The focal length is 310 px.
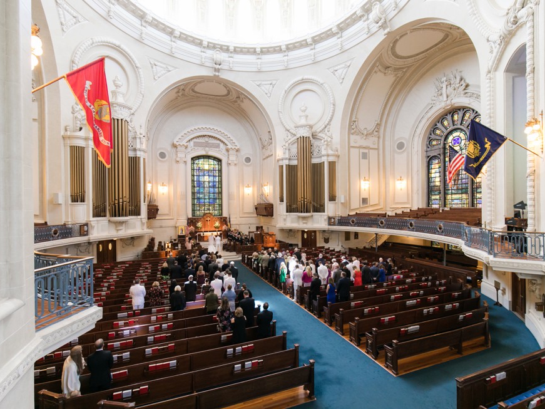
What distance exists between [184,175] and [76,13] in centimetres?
1158

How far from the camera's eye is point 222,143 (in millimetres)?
24550

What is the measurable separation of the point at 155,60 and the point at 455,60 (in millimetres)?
17009

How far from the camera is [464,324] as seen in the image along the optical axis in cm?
753

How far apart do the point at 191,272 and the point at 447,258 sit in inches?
516

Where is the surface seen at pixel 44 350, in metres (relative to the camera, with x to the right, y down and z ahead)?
(-2.93, 1.88, 3.93)

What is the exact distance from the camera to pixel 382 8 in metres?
15.5

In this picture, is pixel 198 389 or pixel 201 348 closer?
pixel 198 389

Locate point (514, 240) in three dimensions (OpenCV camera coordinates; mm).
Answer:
(6627, 975, 8353)

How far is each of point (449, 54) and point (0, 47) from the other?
777 inches

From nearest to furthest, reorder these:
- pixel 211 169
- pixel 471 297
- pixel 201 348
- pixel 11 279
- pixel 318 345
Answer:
pixel 11 279 < pixel 201 348 < pixel 318 345 < pixel 471 297 < pixel 211 169

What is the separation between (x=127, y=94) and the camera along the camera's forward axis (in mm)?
17289

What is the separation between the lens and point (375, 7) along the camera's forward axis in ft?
52.1

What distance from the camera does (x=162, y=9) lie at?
18708 mm

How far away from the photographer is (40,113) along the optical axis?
1368cm

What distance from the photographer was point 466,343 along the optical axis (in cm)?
739

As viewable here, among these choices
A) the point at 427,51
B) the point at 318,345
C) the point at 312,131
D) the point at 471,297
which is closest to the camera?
the point at 318,345

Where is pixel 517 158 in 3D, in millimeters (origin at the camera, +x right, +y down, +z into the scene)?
(8062, -1503, 10031)

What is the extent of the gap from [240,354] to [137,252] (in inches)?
579

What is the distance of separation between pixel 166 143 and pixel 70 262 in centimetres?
1958

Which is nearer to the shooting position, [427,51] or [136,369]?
[136,369]

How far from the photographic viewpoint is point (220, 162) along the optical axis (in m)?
24.8

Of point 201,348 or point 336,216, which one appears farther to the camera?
point 336,216
